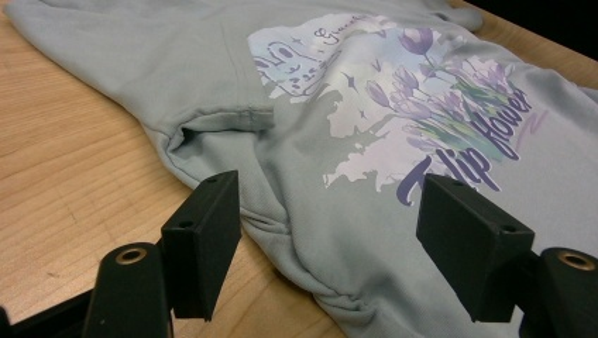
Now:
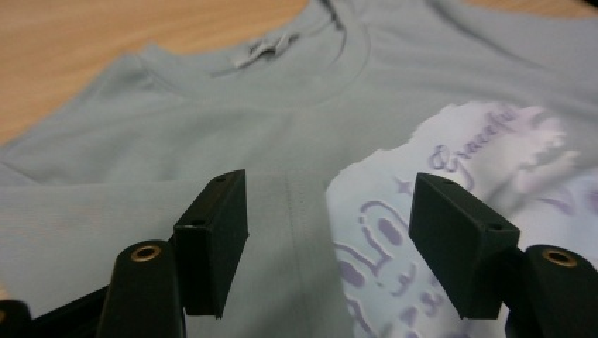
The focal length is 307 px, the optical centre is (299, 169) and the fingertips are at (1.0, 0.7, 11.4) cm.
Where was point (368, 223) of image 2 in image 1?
[273, 50]
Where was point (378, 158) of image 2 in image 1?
[281, 29]
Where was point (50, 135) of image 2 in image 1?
out of view
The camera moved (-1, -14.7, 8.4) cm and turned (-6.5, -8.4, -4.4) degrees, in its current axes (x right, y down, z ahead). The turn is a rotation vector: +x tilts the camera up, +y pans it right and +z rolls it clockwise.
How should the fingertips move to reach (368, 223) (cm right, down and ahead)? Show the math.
Match in image 1: (273, 50)
Lens distortion: small
With the camera's turn undone = (273, 50) rotated by (6.5, 8.4, 4.4) degrees = (329, 8)
Disparity in y = 8 - 223 = -215 px
Pixels from centre = 8 - 169 = -161 px
Depth = (focal length · move down - pixels from centre · move ahead) / disparity = (307 · (-14.7) - (-161) · 8.4) / (-215) = (-4512.9 - (-1352.4)) / (-215) = -3160.5 / (-215) = 14.7 cm
Right of the camera = (x - centre x) · depth / focal length = (368 - 299) · 14.7 / 307 = 3.3 cm
Down from the camera = (y - centre y) · depth / focal length = (223 - 169) · 14.7 / 307 = 2.6 cm
Offset = (right, down, depth) - fingertips = (3.3, 2.6, 14.7) - (1.0, 0.7, 11.4) = (2.3, 1.9, 3.3) cm
Between the fingers? no
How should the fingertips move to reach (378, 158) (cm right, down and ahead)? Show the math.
Match in image 1: (281, 29)
Lens distortion: small
With the camera's turn undone = (281, 29) rotated by (6.5, 8.4, 4.4) degrees = (339, -16)
Disparity in y = -16 - 158 = -174 px
Pixels from centre = -16 - 169 = -185 px
Depth = (focal length · move down - pixels from centre · move ahead) / disparity = (307 · (-14.7) - (-185) · 8.4) / (-174) = (-4512.9 - (-1554)) / (-174) = -2958.9 / (-174) = 17.0 cm
Right of the camera = (x - centre x) · depth / focal length = (378 - 299) · 17.0 / 307 = 4.4 cm
Down from the camera = (y - centre y) · depth / focal length = (158 - 169) · 17.0 / 307 = -0.6 cm
Offset = (right, down, depth) - fingertips = (4.4, -0.6, 17.0) - (1.0, 0.7, 11.4) = (3.4, -1.3, 5.6) cm
Between the fingers? no
